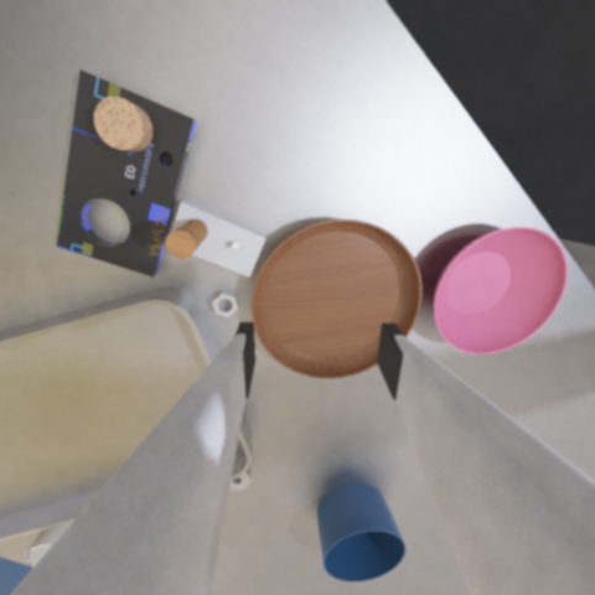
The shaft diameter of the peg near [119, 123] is 3 centimeters.
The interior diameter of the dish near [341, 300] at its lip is 14 centimeters.
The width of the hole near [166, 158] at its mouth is 1 centimeter.
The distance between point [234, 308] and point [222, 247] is 5 centimeters.
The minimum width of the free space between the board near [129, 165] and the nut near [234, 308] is 5 centimeters.
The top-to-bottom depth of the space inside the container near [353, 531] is 5 centimeters.
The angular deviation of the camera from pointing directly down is 23°.
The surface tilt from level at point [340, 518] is 88°.
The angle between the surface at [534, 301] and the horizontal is 49°.
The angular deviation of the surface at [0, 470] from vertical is 90°.
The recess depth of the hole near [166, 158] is 1 centimeter.
